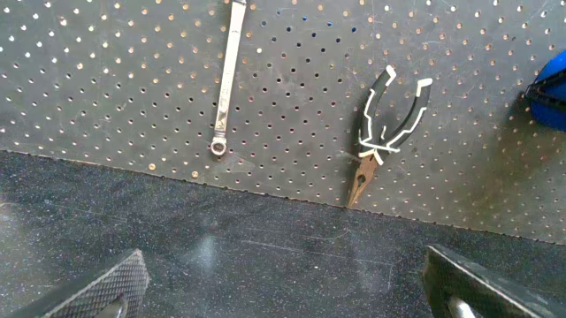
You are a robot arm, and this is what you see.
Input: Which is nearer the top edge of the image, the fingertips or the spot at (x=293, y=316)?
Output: The fingertips
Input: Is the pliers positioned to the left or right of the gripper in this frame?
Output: Right
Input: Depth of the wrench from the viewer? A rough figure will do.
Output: 33 cm
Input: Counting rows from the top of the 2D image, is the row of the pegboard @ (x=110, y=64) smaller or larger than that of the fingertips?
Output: Smaller
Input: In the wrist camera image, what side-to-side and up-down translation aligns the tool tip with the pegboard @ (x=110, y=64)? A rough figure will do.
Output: 19 cm to the left, then 3 cm up
